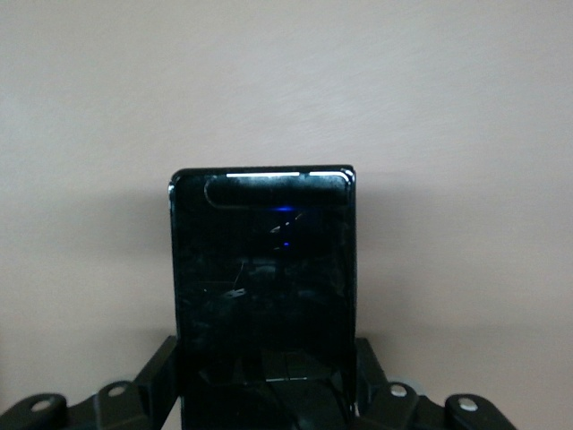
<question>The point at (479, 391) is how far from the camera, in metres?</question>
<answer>Somewhere near 0.17 metres.</answer>
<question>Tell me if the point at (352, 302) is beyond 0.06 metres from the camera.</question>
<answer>Yes</answer>
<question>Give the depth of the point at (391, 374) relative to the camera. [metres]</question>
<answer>It's roughly 0.17 metres from the lens.</answer>
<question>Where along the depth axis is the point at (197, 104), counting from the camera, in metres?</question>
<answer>Maybe 0.15 metres.</answer>
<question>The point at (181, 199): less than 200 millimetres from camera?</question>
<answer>Yes</answer>
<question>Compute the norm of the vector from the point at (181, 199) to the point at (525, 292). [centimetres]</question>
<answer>Best guess: 16 centimetres.</answer>
